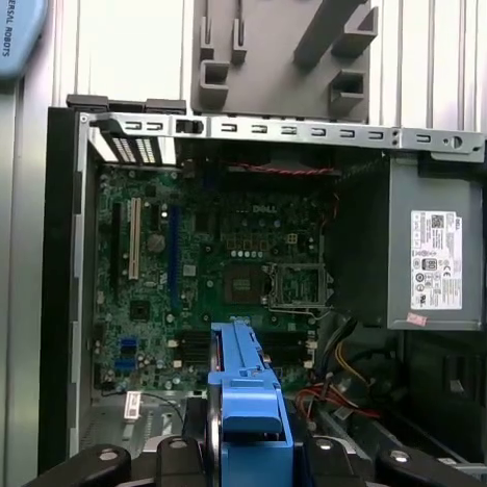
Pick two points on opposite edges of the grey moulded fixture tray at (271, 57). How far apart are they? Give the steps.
Physical span ≈ 20.7 cm
Edge pixels: (194, 58), (369, 61)
Span in pixels = √((369 − 194)² + (61 − 58)²) = 175 px
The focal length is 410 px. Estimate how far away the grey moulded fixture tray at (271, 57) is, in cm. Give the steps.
Depth = focal length × physical span / span in pixels = 410 × 20.7 / 175 = 48.5 cm
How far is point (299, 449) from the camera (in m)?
0.114
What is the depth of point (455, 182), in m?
0.325
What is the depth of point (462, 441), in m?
0.369
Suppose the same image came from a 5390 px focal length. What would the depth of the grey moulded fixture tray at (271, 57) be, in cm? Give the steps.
Depth = focal length × physical span / span in pixels = 5390 × 20.7 / 175 = 637.6 cm
